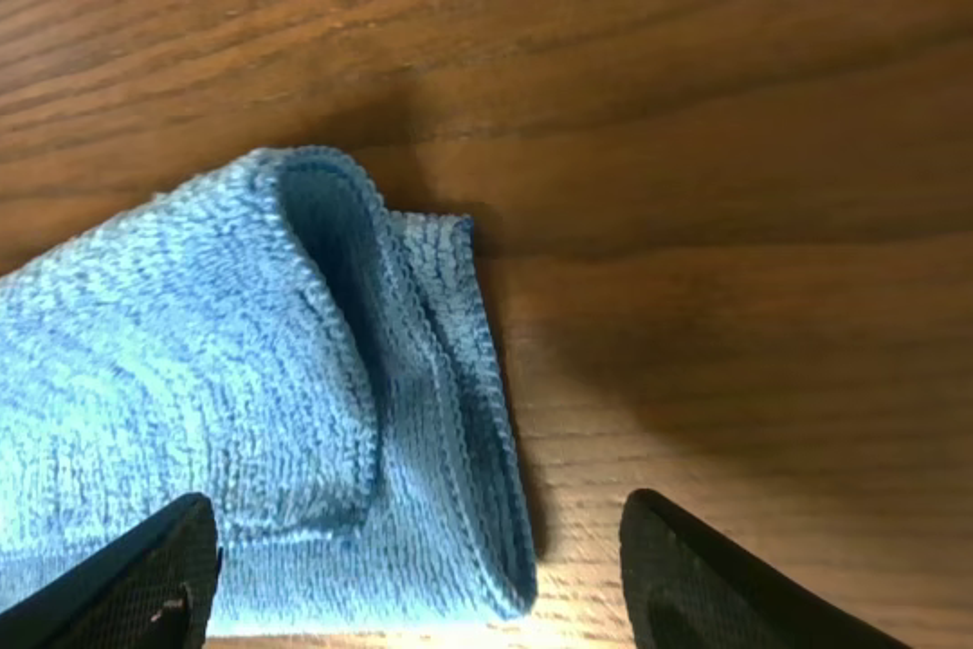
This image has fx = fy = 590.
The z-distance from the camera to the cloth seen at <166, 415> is 15 centimetres.
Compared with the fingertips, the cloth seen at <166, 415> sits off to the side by 6 centimetres to the left.
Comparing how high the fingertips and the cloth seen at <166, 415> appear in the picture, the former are lower.
